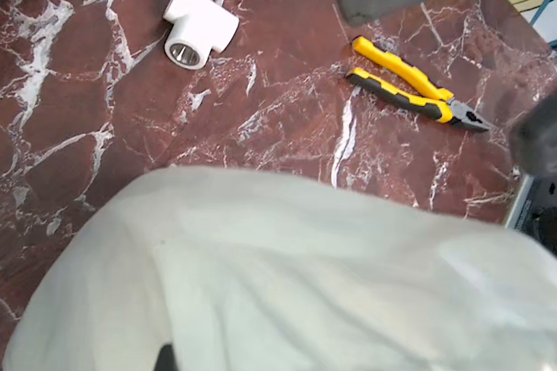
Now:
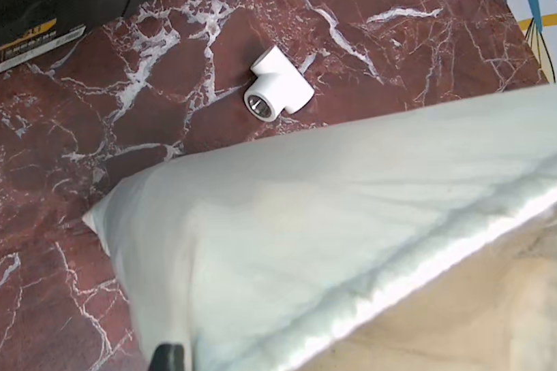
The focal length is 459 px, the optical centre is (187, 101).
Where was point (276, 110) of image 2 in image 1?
[204, 53]
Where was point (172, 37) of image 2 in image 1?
[63, 9]
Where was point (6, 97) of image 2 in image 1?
out of view
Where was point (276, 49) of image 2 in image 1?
out of view
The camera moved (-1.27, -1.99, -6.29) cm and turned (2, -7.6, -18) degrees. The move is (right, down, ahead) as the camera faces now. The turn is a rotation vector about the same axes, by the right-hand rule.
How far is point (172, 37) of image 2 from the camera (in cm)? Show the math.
Same point in image 1: (63, 9)
Lens distortion: small, but non-square pixels can throw off triangulation
Estimated depth ≈ 46.8 cm
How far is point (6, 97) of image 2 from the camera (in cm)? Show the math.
Same point in image 1: out of view, so can't triangulate
Estimated depth ≈ 40.0 cm
